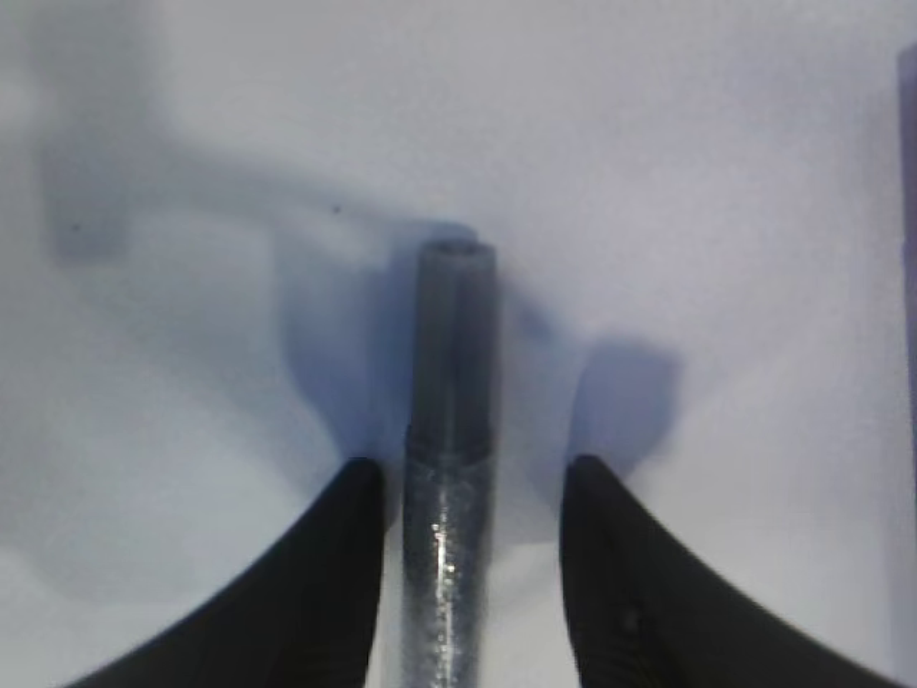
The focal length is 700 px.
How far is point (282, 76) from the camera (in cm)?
10.1
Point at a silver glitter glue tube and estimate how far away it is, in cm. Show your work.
Position in the image: (450, 436)
Edges: (406, 463), (492, 465)
Size in pixels = √((492 - 406)² + (465 - 463)²) = 86 px
Actual size ≈ 1.4 cm
Depth = focal length × actual size / size in pixels = 700 × 1.4 / 86 = 11.4 cm
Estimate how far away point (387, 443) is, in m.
0.12
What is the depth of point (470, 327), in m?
0.11
